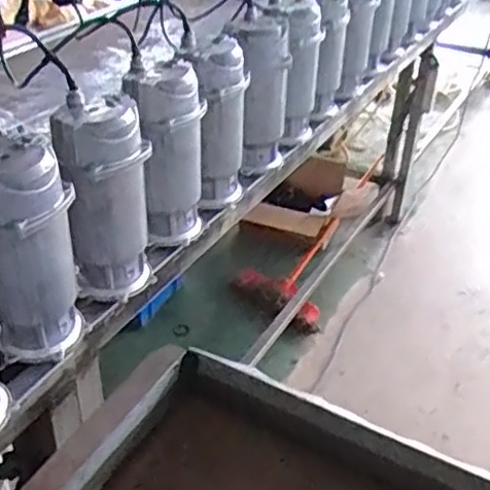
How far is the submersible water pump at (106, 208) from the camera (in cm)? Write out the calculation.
Edge pixels: (79, 91), (120, 299)
True span ≈ 32.3 cm
Apparent span = √((120 - 79)² + (299 - 91)²) = 212 px
Focal length ≈ 660 px
Distance from the camera = focal length × true span / apparent span = 660 × 32.3 / 212 = 100.6 cm
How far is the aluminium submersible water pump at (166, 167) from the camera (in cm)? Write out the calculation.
Edge pixels: (159, 63), (190, 240)
True span ≈ 30.4 cm
Apparent span = √((190 - 159)² + (240 - 63)²) = 180 px
Distance from the camera = focal length × true span / apparent span = 660 × 30.4 / 180 = 111.5 cm
